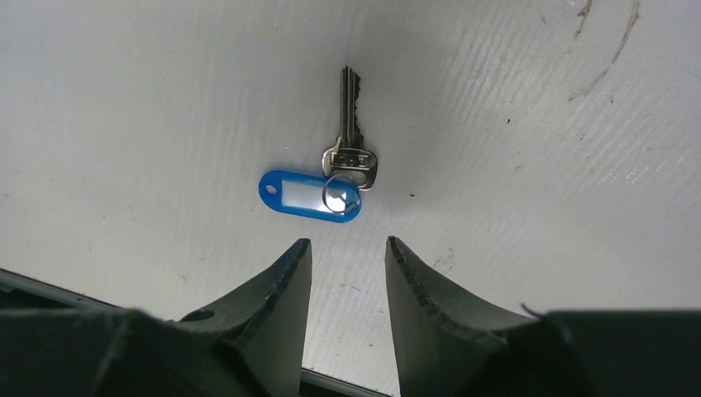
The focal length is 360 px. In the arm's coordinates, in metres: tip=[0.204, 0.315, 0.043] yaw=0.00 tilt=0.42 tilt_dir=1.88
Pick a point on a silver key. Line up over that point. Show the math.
Silver key: pixel (349, 160)
Spot straight below the gripper: (355, 217)
Error right in the picture: about -0.002 m
Error up in the picture: about 0.029 m
Picture right, in the arm's axes = (cos(yaw), sin(yaw)) = (cos(0.00), sin(0.00)) = (1.000, 0.000)
Picture up, in the arm's axes = (-sin(yaw), cos(yaw)) = (0.000, 1.000)
Move = error right * picture right + error up * picture up = -0.002 * (1.000, 0.000) + 0.029 * (0.000, 1.000) = (-0.002, 0.029) m
Target = tip + move = (0.204, 0.315) + (-0.002, 0.029) = (0.202, 0.344) m
Length of the move = sqrt((-0.002)^2 + 0.029^2) = 0.029 m
Lined up before the move (within 0.02 m)? 0.029 >= 0.02, so no
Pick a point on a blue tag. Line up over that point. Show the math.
Blue tag: pixel (290, 190)
Spot straight below the gripper: (355, 217)
Error right in the picture: about -0.030 m
Error up in the picture: about 0.012 m
Picture right, in the arm's axes = (cos(yaw), sin(yaw)) = (cos(0.00), sin(0.00)) = (1.000, 0.000)
Picture up, in the arm's axes = (-sin(yaw), cos(yaw)) = (0.000, 1.000)
Move = error right * picture right + error up * picture up = -0.030 * (1.000, 0.000) + 0.012 * (0.000, 1.000) = (-0.030, 0.012) m
Target = tip + move = (0.204, 0.315) + (-0.030, 0.012) = (0.174, 0.327) m
Length of the move = sqrt((-0.030)^2 + 0.012^2) = 0.032 m
Lined up before the move (within 0.02 m)? 0.032 >= 0.02, so no
